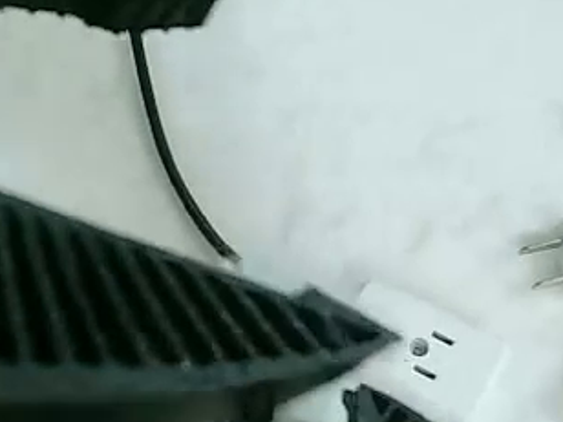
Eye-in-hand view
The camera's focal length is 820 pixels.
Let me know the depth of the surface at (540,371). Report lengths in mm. I'd say 253 mm.
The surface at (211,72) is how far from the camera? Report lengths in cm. Looks like 29.7 cm.
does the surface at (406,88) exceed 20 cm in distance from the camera Yes.
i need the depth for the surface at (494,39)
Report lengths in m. Somewhere near 0.306 m.
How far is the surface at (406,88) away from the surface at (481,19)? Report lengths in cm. I get 4.3 cm.
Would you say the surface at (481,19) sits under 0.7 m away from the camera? Yes.
